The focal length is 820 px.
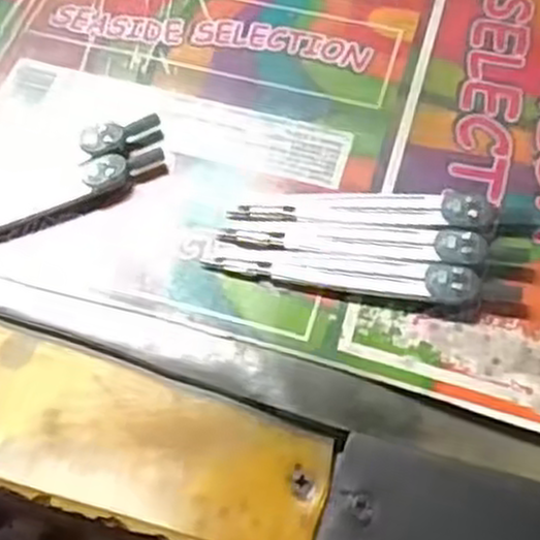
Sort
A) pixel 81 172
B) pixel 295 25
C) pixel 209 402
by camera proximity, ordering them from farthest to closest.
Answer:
pixel 295 25
pixel 81 172
pixel 209 402

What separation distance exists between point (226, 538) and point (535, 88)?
222 mm

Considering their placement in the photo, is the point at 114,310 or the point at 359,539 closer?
the point at 359,539

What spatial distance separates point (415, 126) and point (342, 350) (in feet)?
0.357

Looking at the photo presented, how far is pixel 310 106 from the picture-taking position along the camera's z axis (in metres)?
0.348

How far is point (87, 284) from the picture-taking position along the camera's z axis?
308mm

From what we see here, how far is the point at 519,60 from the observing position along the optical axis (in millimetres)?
358

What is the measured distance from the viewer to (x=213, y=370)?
28.6 centimetres

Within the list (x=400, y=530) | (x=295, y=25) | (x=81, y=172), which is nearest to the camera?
(x=400, y=530)

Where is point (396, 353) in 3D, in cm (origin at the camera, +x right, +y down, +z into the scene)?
(4.3, 2.8, 28.8)

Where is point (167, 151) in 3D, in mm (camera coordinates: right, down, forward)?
(-42, -49, 335)

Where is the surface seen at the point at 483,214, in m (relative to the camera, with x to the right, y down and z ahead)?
(0.080, -0.021, 0.311)

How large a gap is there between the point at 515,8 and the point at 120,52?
181 millimetres

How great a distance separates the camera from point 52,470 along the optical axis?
0.270 metres

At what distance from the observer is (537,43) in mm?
362

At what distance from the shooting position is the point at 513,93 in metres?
0.349

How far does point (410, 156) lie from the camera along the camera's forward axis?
33.4 centimetres

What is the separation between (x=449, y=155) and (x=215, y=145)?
96 mm

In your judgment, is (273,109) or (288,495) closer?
(288,495)

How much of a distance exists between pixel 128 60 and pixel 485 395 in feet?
0.682

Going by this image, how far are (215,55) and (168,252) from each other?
0.339ft

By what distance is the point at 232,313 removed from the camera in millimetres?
296

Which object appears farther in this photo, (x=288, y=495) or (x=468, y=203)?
(x=468, y=203)
